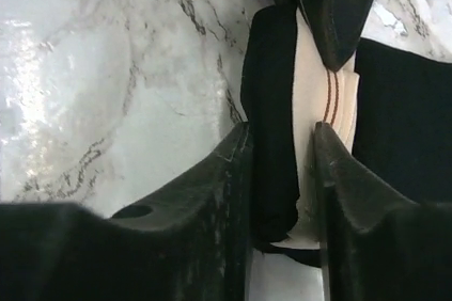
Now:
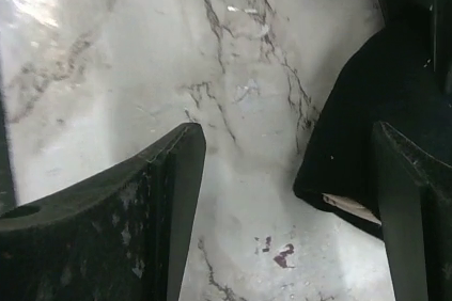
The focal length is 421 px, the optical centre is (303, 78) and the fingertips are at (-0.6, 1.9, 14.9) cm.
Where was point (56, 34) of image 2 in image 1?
[64, 144]
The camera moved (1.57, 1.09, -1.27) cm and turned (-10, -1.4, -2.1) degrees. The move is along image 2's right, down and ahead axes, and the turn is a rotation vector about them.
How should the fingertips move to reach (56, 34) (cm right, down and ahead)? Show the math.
Match in image 1: (64, 144)
Lens distortion: small
Without the rotation = (64, 144) rotated by (10, 1.4, 2.1) degrees = (79, 61)
Parallax in y = 61 - 34 = 27 px
Pixels from centre = 61 - 78 = -17 px
Depth = (focal length × move down - pixels from centre × move ahead) / parallax = (421 × 1.09 - (-17) × (-1.27)) / 27 = (458.89 - 21.59) / 27 = 437.3 / 27 = 16.2 cm
Right of the camera ≈ -9.7 cm
Down from the camera ≈ -1.7 cm
From the fingertips = (right, down, depth) - fingertips = (-9.7, -1.7, 16.2) - (-0.6, 1.9, 14.9) = (-9.1, -3.6, 1.3) cm
Would the fingertips close on that exact spot? no
